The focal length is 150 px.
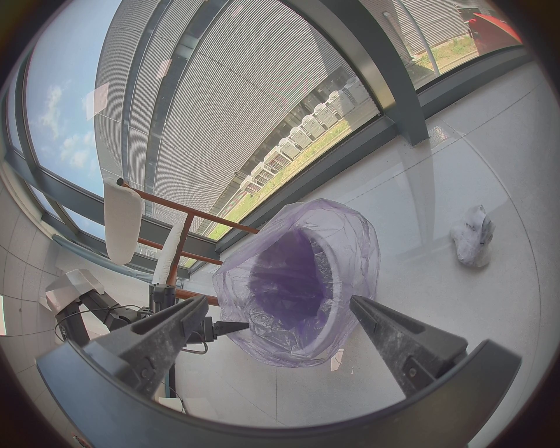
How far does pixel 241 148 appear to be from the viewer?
56.7 cm

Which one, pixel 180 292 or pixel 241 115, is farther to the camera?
pixel 241 115

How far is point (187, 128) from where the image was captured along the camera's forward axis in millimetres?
465

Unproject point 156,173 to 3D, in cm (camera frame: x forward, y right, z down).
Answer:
(65.0, -65.5, -27.3)

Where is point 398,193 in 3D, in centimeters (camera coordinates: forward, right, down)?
(34.7, 33.1, -8.7)

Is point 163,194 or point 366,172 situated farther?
point 163,194

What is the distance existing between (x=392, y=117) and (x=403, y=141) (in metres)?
0.081

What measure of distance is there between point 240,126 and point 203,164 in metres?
0.262

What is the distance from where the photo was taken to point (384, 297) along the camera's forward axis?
11.82 inches

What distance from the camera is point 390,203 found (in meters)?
0.362

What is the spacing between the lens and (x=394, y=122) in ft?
1.137

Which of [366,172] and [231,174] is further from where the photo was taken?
[231,174]

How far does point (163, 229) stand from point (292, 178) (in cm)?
105.1

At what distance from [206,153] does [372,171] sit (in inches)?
25.59

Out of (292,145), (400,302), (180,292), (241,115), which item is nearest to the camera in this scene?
(400,302)

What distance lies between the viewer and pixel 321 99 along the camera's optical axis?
394 mm

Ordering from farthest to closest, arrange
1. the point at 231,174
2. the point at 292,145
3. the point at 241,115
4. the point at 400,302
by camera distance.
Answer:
the point at 231,174
the point at 292,145
the point at 241,115
the point at 400,302

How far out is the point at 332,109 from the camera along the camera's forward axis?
1.366 feet

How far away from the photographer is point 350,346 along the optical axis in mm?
305

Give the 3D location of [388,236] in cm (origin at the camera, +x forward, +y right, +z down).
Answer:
(34.3, 28.5, 3.0)

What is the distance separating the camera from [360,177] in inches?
18.25

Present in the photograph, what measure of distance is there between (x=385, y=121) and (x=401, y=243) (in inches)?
15.69

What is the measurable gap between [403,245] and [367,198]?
17.8 cm
